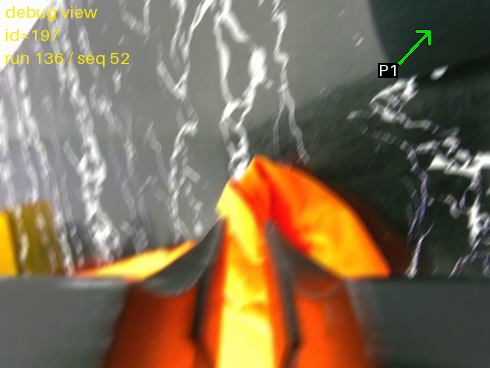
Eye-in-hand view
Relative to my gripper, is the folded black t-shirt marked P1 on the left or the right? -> Right.
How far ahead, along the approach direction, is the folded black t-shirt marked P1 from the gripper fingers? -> Approximately 4.5 centimeters.
